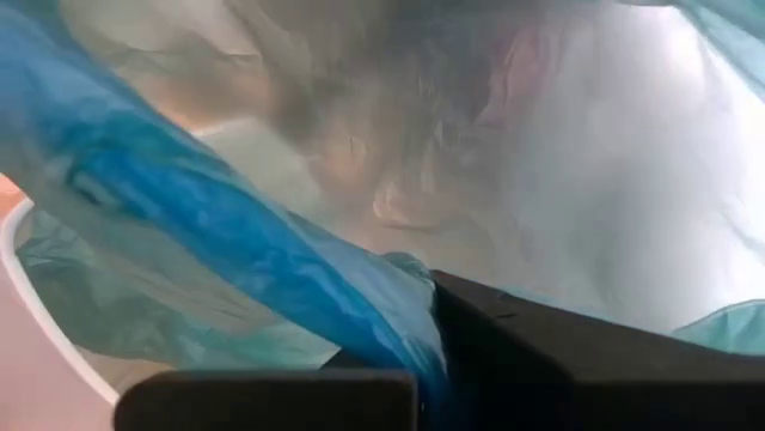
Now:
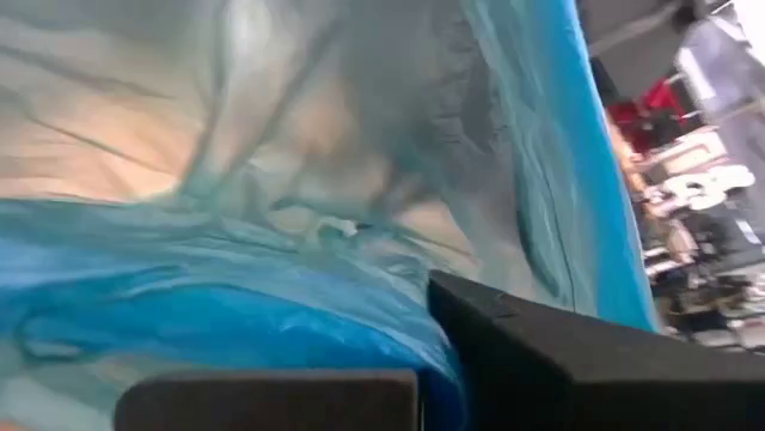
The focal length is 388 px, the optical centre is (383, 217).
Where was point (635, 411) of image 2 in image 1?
on the gripper
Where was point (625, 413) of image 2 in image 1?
on the gripper
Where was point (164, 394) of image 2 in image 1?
on the gripper
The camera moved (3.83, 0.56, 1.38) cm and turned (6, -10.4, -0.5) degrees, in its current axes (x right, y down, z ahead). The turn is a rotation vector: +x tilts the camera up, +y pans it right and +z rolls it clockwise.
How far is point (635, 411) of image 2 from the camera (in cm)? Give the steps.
In image 1: it moves with the camera, so can't triangulate
Depth ≈ 3.5 cm
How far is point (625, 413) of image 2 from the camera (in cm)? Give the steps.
In image 1: it moves with the camera, so can't triangulate
Depth ≈ 3.5 cm
